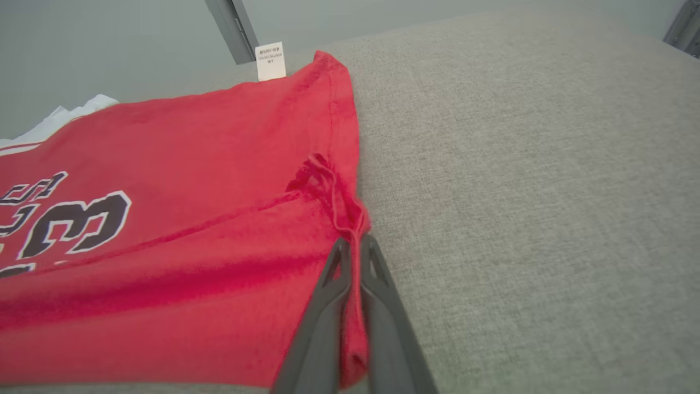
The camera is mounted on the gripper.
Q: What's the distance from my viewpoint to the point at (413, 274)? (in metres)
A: 0.113 m
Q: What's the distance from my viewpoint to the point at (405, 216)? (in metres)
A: 0.130 m
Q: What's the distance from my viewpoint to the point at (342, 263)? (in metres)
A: 0.088 m
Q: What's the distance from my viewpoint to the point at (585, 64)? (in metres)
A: 0.192 m
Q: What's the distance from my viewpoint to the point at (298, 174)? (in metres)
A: 0.137 m
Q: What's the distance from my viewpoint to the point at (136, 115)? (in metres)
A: 0.211 m
